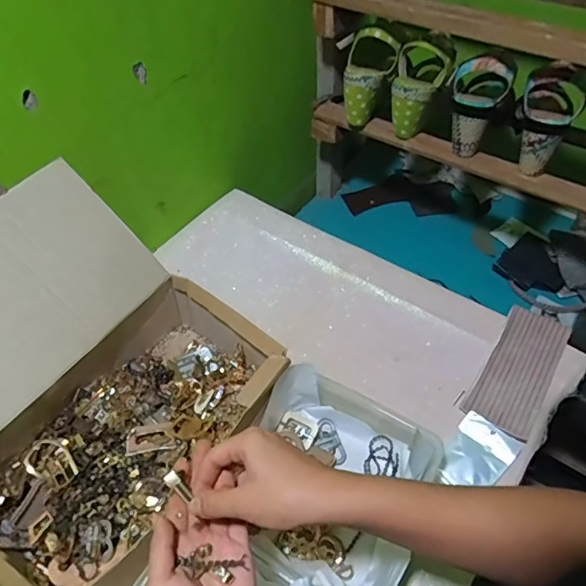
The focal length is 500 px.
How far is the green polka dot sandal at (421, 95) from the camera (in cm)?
77.2
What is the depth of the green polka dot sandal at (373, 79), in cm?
79.1
